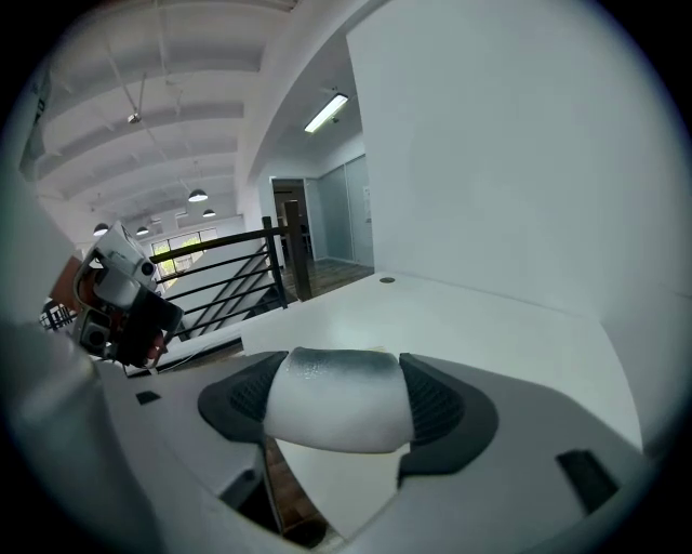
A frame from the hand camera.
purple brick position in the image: not in frame
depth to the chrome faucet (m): not in view
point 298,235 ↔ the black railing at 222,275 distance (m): 1.19
